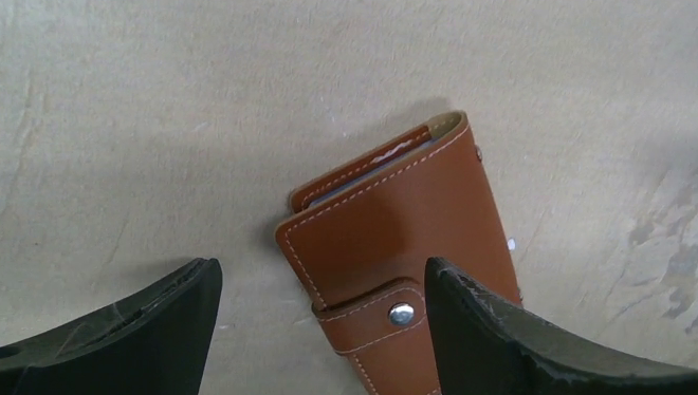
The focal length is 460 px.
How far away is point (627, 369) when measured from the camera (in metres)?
0.062

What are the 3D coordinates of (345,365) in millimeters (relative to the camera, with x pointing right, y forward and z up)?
(-2, 195, -72)

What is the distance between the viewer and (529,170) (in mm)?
192

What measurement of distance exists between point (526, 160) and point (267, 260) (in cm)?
11.3

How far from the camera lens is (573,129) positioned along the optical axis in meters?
0.193

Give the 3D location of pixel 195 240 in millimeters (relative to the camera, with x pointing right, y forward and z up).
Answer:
(-52, 154, -15)

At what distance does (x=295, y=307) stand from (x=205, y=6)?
111 millimetres

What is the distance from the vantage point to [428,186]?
0.514 feet

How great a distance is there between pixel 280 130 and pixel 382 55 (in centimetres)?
4.3

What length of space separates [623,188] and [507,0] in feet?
0.367

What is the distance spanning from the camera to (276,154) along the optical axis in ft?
0.505

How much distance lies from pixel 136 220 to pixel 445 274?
98mm

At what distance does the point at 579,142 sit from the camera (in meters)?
0.196

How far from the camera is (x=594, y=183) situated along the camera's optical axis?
0.681 ft

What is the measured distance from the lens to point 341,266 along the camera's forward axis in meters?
0.157

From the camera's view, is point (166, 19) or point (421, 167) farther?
point (421, 167)

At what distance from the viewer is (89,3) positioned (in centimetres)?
12.2

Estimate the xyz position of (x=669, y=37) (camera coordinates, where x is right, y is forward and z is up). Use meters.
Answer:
(0.138, 0.193, 0.069)

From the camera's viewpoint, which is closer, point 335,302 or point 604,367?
point 604,367

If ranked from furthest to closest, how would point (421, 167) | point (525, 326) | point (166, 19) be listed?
point (421, 167), point (166, 19), point (525, 326)

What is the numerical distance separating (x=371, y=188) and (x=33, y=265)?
109 millimetres

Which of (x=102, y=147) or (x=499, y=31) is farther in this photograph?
(x=499, y=31)

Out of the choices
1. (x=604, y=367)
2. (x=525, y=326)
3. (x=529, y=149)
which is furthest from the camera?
(x=529, y=149)
